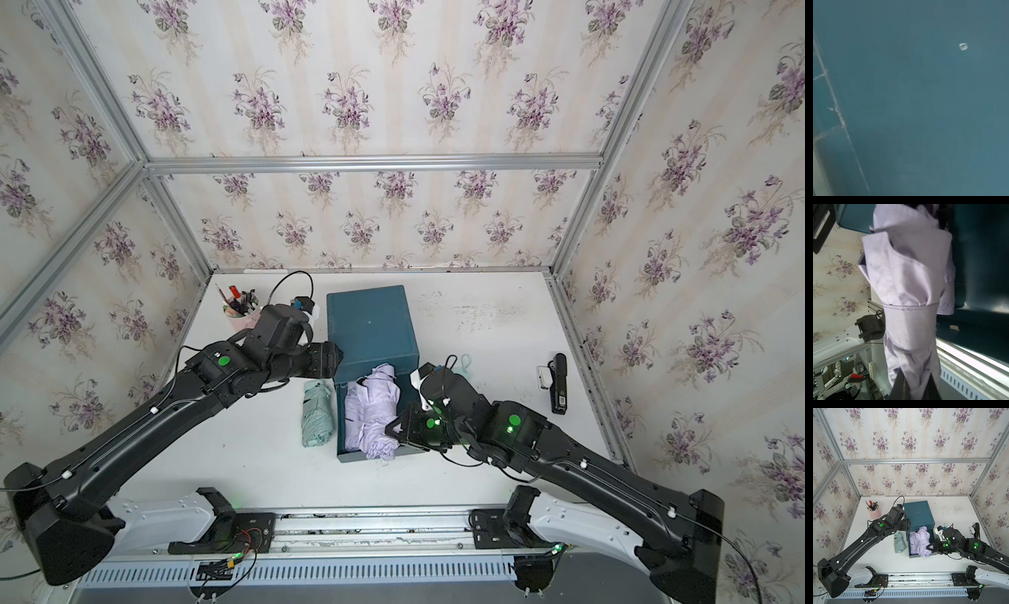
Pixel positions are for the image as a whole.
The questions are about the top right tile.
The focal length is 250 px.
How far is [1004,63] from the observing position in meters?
0.162

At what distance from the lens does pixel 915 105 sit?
0.125 metres

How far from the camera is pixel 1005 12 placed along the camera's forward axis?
0.583ft

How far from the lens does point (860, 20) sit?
12.7 centimetres

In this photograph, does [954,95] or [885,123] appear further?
[954,95]

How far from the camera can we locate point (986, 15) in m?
0.169

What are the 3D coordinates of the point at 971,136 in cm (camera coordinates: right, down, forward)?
(2.9, 1.9, 13.4)

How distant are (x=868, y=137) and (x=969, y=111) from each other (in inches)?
2.27

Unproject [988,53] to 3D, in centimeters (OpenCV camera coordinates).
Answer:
(4.1, -2.2, 15.9)

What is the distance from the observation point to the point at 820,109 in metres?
0.098

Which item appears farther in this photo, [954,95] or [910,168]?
[954,95]

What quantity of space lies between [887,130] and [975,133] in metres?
0.048

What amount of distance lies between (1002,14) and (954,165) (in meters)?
0.098

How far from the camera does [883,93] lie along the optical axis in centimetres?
11.9

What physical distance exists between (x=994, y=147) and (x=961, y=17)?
0.232 ft

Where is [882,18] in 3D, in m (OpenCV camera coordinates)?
(-0.016, -0.037, 0.133)

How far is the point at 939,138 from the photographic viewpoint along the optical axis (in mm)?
125

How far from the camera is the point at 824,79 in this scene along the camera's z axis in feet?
0.337

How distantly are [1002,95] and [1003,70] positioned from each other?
0.015 metres

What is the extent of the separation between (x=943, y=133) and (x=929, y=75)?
29mm
